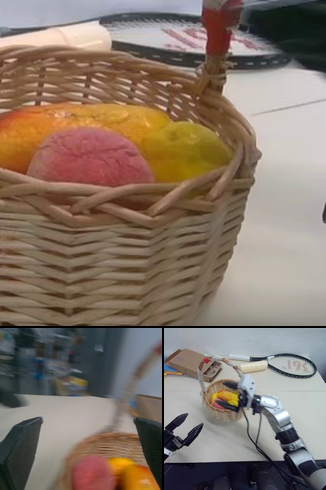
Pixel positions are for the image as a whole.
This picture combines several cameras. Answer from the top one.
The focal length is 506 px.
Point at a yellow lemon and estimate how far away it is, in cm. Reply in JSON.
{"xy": [187, 145], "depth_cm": 28.1}
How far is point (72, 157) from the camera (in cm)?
22.4
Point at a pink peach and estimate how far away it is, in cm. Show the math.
Pixel: (89, 159)
Edges: (38, 150), (146, 161)
Size in pixels = √((146 - 38)² + (161 - 150)²) = 109 px
True size ≈ 5.0 cm
Distance from the camera = focal length × true size / size in pixels = 506 × 5.0 / 109 = 23.2 cm
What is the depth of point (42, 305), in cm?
22.5
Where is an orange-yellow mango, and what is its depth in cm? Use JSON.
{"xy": [33, 129], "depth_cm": 28.8}
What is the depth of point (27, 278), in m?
0.219
